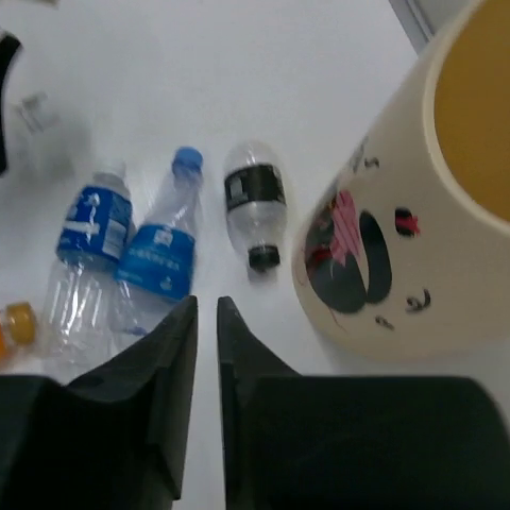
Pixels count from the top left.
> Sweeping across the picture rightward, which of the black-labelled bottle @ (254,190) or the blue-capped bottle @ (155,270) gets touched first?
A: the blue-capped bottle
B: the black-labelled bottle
A
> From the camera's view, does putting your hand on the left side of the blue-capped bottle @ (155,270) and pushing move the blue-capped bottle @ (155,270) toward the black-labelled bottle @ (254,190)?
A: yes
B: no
A
